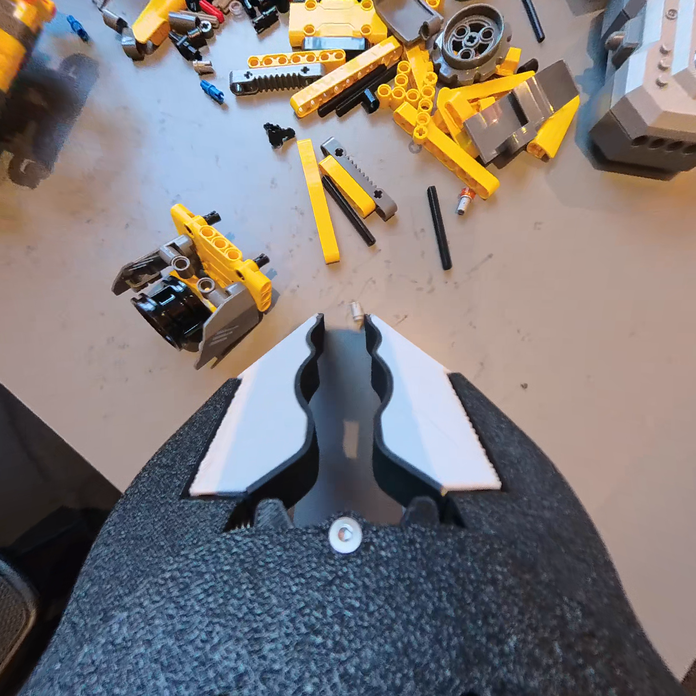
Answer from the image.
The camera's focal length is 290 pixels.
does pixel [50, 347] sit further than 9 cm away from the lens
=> Yes
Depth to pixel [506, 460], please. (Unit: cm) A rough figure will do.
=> 7 cm
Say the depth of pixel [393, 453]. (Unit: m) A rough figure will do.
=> 0.07 m
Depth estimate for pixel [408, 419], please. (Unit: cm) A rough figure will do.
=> 8 cm
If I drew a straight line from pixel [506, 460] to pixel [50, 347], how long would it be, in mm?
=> 220 mm
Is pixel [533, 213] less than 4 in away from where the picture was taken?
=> No
